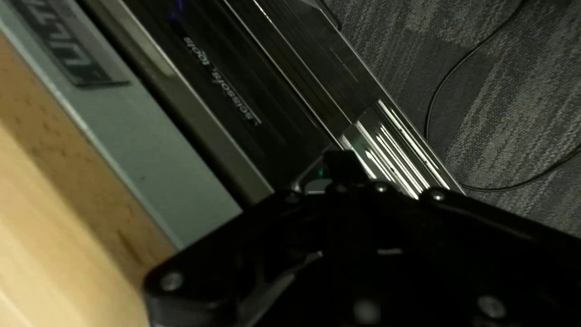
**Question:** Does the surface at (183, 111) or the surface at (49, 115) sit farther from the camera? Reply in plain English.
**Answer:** The surface at (183, 111) is further away.

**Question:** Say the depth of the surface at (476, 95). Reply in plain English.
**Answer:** The camera is 0.985 m from the surface at (476, 95).

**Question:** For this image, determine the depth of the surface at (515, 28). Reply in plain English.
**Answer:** It's 0.889 m away.

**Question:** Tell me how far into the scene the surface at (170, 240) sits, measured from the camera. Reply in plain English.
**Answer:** Roughly 0.106 m from the viewpoint.

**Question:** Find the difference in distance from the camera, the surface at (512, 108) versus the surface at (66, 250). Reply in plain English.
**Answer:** Just about 0.860 m.

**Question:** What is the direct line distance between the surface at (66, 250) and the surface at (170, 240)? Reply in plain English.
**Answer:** Roughly 0.028 m.

